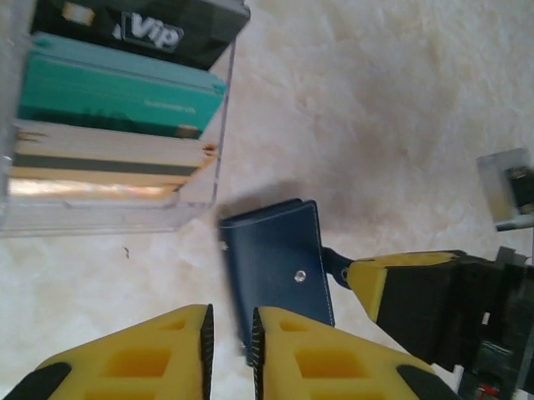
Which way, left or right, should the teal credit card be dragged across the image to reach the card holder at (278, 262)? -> right
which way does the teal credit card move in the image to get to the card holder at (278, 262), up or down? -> down
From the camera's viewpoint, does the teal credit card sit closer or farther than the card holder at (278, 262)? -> closer
